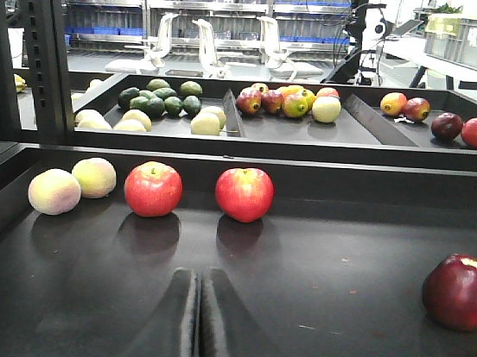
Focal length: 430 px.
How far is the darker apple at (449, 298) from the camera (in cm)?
48.9
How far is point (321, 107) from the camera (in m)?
1.293
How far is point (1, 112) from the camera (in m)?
0.873
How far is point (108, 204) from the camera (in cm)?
77.2
